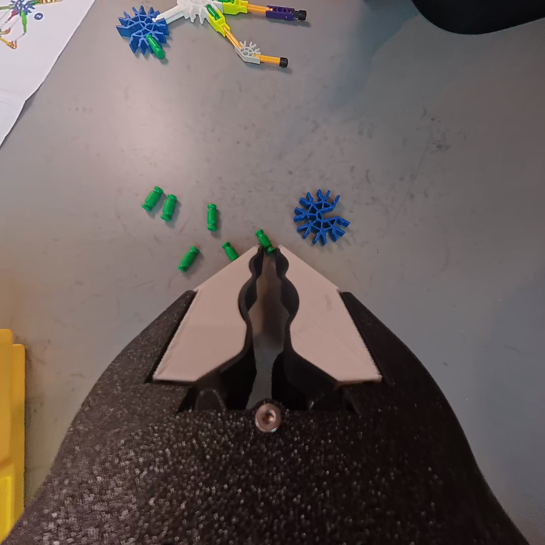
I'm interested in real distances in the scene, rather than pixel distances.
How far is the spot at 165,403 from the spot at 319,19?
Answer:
~28.3 cm
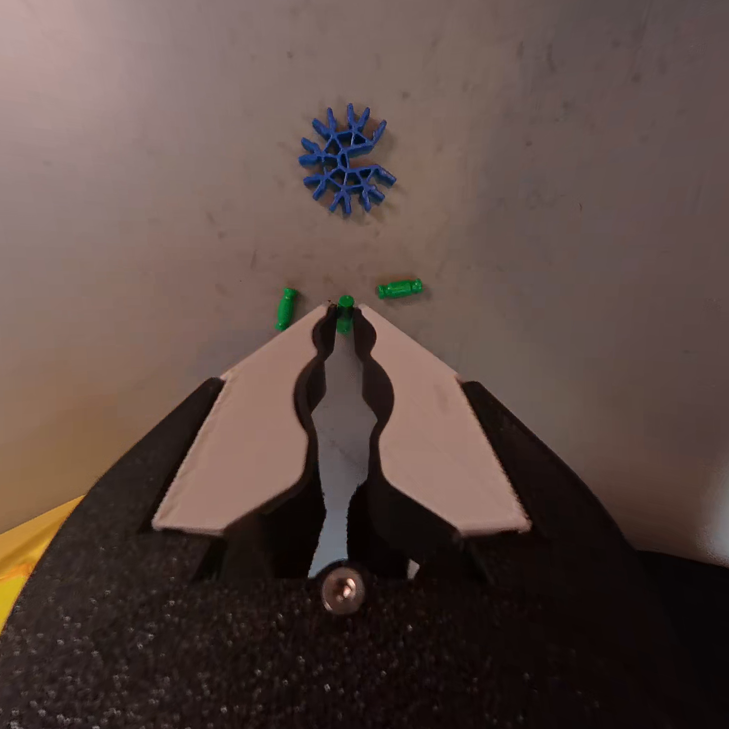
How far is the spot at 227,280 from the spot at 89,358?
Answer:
~6.7 cm
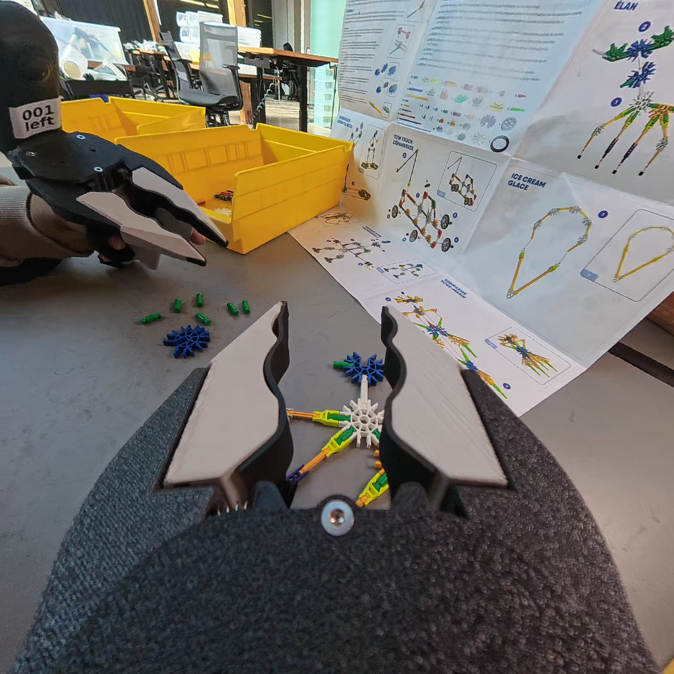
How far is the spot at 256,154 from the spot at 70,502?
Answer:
~61.0 cm
